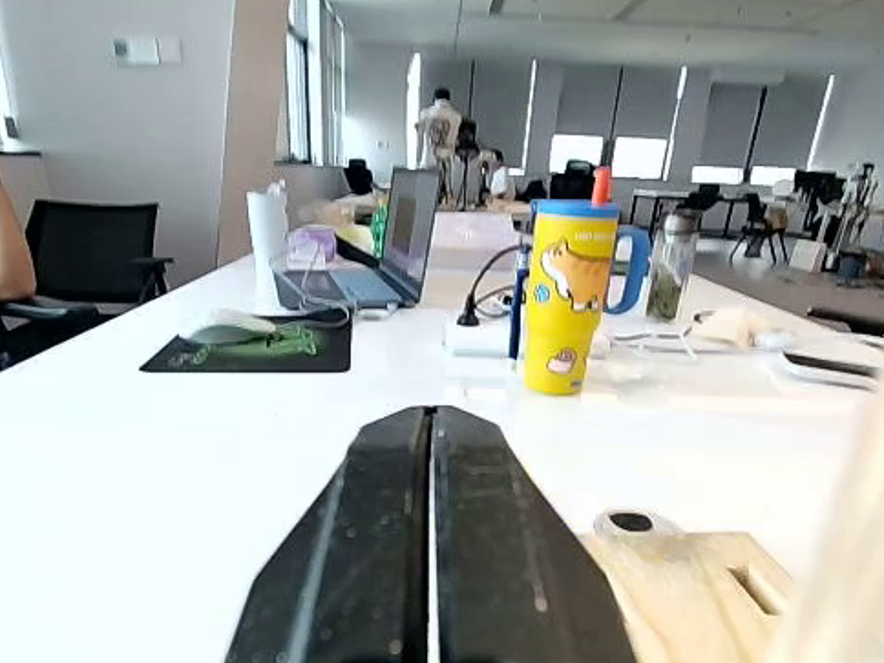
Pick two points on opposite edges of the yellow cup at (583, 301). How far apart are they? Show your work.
True span ≈ 19.6 cm
Edge pixels: (572, 393), (595, 208)
Apparent span = √((595 - 572)² + (393 - 208)²) = 186 px
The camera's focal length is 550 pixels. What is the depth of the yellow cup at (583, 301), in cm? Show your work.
Depth = focal length × true span / apparent span = 550 × 19.6 / 186 = 58.0 cm
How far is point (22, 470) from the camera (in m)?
0.425
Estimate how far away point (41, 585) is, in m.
0.312
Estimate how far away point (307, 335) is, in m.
0.801
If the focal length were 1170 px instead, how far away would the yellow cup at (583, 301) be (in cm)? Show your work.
Depth = focal length × true span / apparent span = 1170 × 19.6 / 186 = 123.3 cm
